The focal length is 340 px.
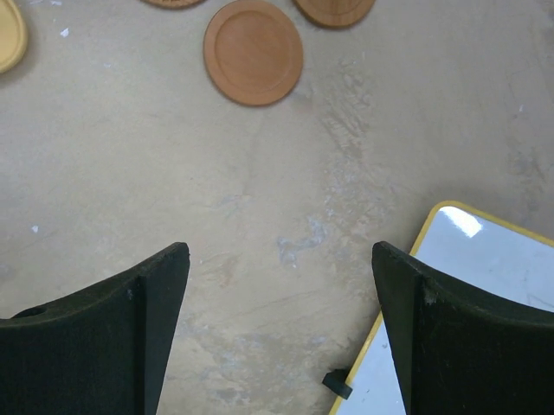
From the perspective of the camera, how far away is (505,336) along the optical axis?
61 millimetres

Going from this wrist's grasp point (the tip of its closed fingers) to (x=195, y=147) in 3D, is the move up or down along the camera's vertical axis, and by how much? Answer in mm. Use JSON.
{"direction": "up", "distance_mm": 75}

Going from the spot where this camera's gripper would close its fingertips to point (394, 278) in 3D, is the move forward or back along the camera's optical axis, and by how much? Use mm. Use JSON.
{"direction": "back", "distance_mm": 30}

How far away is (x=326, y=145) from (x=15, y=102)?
0.270 metres

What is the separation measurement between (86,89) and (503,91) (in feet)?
1.400

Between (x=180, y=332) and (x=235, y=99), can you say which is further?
(x=180, y=332)

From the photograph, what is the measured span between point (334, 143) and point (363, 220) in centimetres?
8.9

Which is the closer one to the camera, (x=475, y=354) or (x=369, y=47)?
(x=475, y=354)

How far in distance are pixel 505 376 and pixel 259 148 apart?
0.285m

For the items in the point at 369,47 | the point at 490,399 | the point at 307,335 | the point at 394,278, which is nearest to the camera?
the point at 490,399

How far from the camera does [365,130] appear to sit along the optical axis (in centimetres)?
34.8

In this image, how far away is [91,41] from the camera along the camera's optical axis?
0.907 feet

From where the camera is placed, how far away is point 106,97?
0.286 m

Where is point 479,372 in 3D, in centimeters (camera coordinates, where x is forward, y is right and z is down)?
(6.9, 4.0, 3.3)

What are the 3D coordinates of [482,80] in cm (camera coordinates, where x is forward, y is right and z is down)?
(37.1, 22.1, -14.5)

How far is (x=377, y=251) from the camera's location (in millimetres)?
142

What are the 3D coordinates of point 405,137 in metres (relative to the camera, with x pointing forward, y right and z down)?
(0.361, 0.131, -0.080)

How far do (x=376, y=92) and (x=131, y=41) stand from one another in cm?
23.1

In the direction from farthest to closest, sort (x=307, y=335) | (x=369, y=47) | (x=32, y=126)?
1. (x=307, y=335)
2. (x=369, y=47)
3. (x=32, y=126)

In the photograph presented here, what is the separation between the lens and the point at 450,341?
0.081 meters

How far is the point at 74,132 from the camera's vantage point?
0.936 feet

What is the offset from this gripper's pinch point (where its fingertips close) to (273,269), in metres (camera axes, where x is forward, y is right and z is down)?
(0.201, -0.009, 0.043)

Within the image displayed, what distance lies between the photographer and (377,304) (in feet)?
1.279

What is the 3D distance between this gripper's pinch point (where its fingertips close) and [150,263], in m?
0.056

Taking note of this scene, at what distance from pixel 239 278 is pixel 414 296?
10.23 inches

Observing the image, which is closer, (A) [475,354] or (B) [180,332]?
(A) [475,354]

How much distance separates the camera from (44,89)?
0.900 ft
